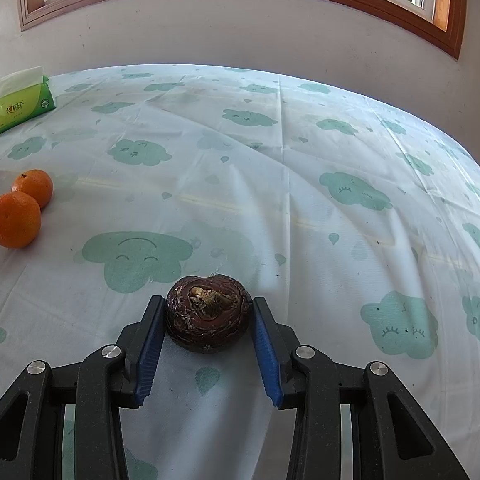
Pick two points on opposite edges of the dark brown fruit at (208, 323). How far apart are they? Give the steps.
Real size ~ 3.4 cm
Edge pixels: (208, 276), (208, 352)
Size in the image = 352 - 276 = 76 px
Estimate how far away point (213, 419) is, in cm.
9.2
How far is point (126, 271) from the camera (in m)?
0.143
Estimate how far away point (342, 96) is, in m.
0.379
